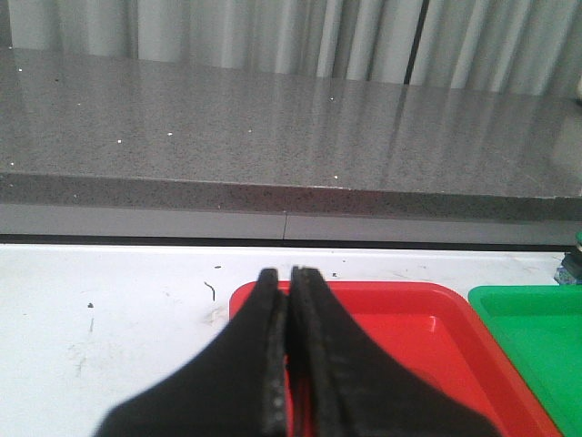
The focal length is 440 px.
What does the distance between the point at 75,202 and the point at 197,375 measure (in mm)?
530

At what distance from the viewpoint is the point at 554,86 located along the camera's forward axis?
46.17 inches

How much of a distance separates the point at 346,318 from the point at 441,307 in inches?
17.81

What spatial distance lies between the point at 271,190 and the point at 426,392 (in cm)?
49.8

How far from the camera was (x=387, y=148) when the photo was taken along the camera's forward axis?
0.714 metres

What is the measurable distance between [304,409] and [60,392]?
37.6 cm

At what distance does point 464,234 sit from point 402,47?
2.004ft

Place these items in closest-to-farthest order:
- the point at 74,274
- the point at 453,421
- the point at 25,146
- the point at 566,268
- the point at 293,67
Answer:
the point at 453,421 < the point at 74,274 < the point at 25,146 < the point at 566,268 < the point at 293,67

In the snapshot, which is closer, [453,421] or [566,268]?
[453,421]

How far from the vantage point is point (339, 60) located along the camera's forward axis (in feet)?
3.619

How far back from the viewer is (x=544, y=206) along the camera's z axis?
0.616 meters

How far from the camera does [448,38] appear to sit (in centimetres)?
109.7

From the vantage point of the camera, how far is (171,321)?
46.4cm

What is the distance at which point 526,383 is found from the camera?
0.412 metres

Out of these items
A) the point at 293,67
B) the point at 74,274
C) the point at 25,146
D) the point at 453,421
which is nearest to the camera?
the point at 453,421

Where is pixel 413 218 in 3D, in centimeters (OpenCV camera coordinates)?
(16.6, 2.8, 60.9)

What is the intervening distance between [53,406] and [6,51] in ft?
2.917

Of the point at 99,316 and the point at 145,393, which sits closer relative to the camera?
the point at 145,393

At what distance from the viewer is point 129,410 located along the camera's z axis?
61 mm

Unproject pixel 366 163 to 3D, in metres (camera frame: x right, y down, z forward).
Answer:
(0.108, -0.051, 0.652)

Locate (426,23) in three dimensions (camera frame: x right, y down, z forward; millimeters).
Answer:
(323, -418, 1073)

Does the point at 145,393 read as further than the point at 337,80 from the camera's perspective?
No

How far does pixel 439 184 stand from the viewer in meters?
0.615
